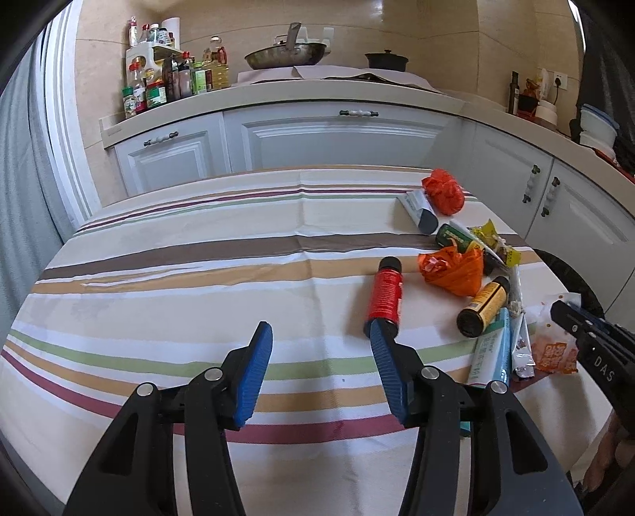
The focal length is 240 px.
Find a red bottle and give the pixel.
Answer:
(385,294)

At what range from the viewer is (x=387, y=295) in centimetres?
16.0

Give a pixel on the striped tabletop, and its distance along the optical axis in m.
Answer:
(191,278), 0.203 m

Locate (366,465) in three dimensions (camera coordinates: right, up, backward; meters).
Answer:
(0.024, -0.105, -0.095)

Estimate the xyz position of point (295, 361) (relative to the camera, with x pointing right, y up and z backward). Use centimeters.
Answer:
(-1.6, -6.0, -14.6)

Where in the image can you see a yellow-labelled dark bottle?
(482,306)

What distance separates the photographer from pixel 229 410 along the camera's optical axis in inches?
2.55

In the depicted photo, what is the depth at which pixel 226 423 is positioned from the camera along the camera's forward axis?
0.06 meters

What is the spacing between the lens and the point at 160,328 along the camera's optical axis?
0.16 metres

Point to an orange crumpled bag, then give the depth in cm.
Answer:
(453, 270), 17.5 cm

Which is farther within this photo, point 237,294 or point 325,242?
point 325,242

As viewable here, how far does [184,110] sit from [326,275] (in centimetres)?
66.6

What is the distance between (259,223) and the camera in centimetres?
27.3

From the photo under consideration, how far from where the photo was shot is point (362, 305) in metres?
0.18

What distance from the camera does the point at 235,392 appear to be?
70mm

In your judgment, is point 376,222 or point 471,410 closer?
point 471,410

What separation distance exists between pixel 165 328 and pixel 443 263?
0.746 ft

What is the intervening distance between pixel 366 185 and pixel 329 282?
0.23 metres

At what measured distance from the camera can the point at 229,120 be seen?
0.57 m

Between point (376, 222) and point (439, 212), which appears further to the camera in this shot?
point (439, 212)

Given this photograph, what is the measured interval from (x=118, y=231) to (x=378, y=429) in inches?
16.37
